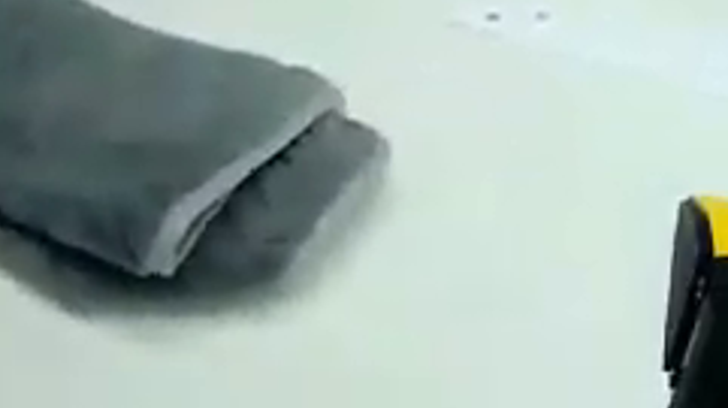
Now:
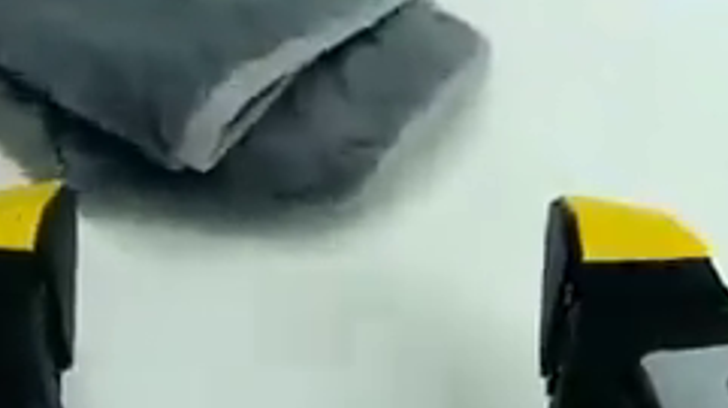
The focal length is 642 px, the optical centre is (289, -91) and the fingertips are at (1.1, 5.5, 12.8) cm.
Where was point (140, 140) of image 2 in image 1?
[119, 259]
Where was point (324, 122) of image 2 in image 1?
[250, 226]
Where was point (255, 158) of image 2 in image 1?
[202, 261]
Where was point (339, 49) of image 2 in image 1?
[261, 169]
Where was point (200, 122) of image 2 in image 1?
[161, 239]
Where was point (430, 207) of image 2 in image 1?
[346, 286]
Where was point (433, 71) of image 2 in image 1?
[337, 173]
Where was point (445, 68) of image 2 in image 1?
[347, 169]
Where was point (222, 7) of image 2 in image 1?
[165, 146]
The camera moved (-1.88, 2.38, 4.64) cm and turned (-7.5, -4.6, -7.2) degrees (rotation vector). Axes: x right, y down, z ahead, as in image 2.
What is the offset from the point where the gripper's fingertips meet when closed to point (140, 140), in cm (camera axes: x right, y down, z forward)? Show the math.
Same point in image 1: (119, 259)
Lens distortion: too large to triangulate
Depth by eye: about 14.6 cm
Right of the camera: about -3.6 cm
Down from the camera: about 5.6 cm
From the fingertips = (right, down, depth) - fingertips = (-3.6, 5.6, 14.6) - (1.1, 5.5, 12.8) = (-4.7, 0.1, 1.8) cm
Would the fingertips close on that exact spot? no
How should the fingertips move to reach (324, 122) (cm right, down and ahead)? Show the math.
Same point in image 1: (250, 226)
Lens distortion: too large to triangulate
Depth by eye: about 16.7 cm
Right of the camera: about 1.0 cm
Down from the camera: about 5.8 cm
From the fingertips = (right, down, depth) - fingertips = (1.0, 5.8, 16.7) - (1.1, 5.5, 12.8) = (-0.1, 0.3, 3.9) cm
Would the fingertips close on that exact spot? no
